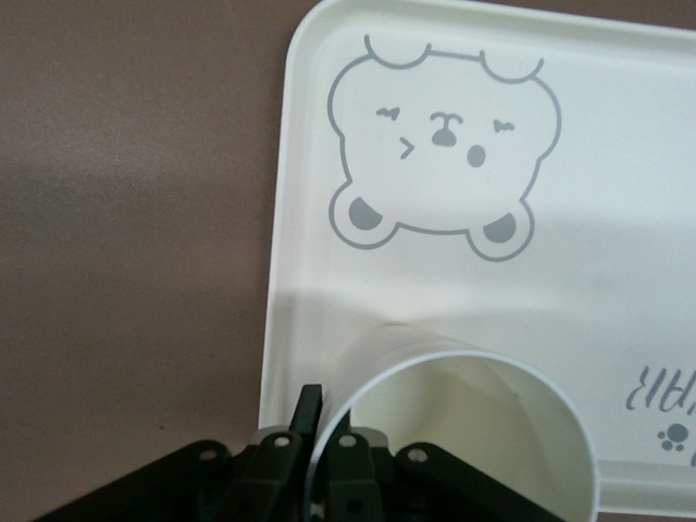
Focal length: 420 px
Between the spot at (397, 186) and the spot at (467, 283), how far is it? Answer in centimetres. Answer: 5.5
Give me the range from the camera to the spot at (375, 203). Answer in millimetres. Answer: 188
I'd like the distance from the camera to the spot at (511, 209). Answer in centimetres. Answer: 19.1
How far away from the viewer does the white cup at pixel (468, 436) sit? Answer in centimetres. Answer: 18.3
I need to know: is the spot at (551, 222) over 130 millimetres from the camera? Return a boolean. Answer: True
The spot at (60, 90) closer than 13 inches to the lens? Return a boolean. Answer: True
